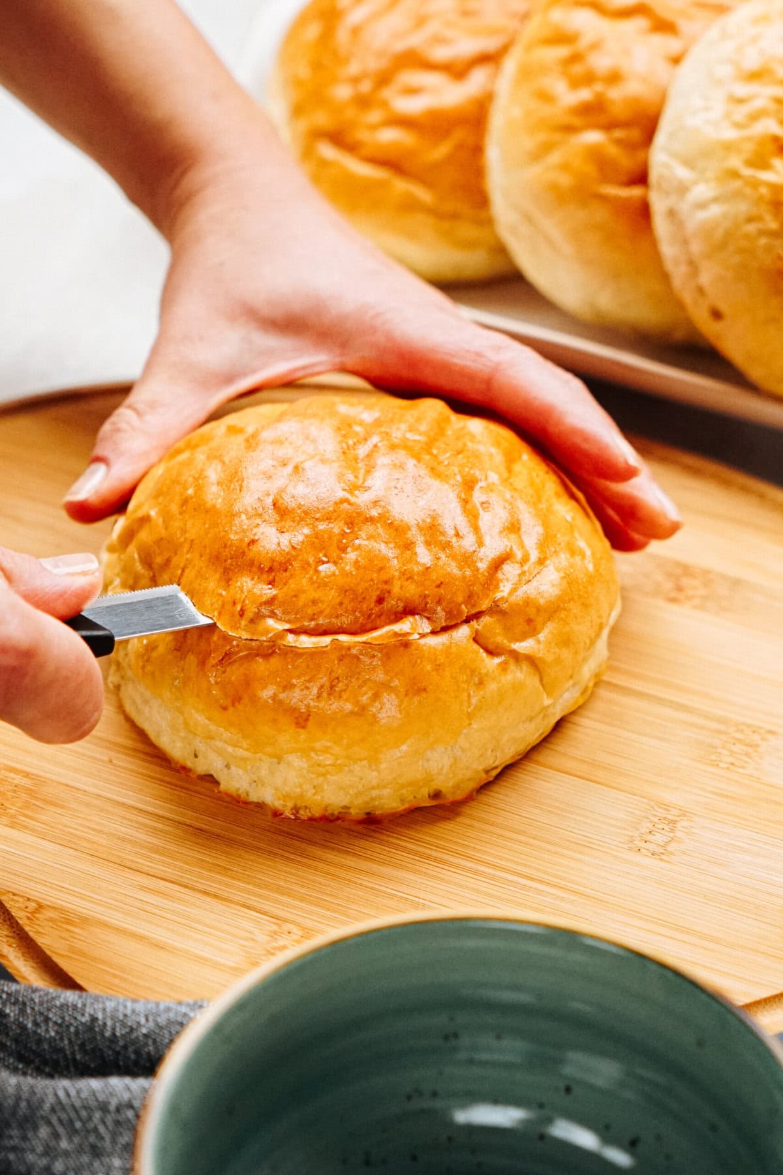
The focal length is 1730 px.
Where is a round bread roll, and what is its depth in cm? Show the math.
Pixel: (362, 603)
Edges: (108, 589), (615, 593)
Span in pixels = √((615 − 108)² + (593 − 589)²) = 507 px
Physical span ≈ 14.5 cm
Distance from the camera = focal length × physical span / span in pixels = 1730 × 14.5 / 507 = 49.5 cm
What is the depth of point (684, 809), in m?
0.506
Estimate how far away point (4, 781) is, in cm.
51.1
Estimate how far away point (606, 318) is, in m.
0.696
